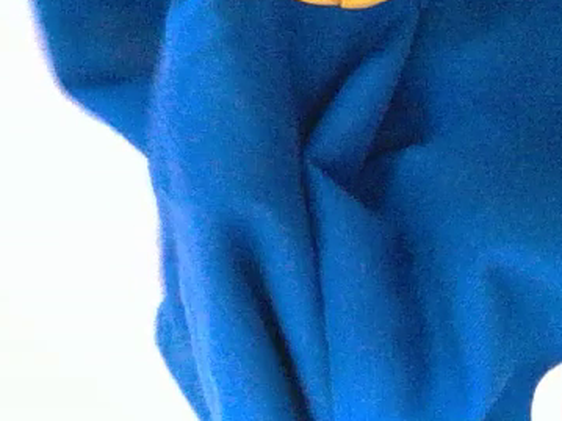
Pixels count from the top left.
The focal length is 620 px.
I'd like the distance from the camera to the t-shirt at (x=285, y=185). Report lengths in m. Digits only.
0.118
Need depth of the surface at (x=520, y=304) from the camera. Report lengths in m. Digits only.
0.111
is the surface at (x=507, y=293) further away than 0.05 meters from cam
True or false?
true
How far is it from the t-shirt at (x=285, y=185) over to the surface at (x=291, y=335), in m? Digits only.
0.030
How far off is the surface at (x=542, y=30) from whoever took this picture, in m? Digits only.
0.109
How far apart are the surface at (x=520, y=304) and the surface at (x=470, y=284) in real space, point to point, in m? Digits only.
0.011
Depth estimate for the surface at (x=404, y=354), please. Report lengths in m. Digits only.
0.115
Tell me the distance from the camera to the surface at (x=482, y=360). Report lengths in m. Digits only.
0.109
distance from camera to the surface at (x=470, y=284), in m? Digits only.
0.111
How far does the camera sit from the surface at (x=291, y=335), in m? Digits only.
0.123
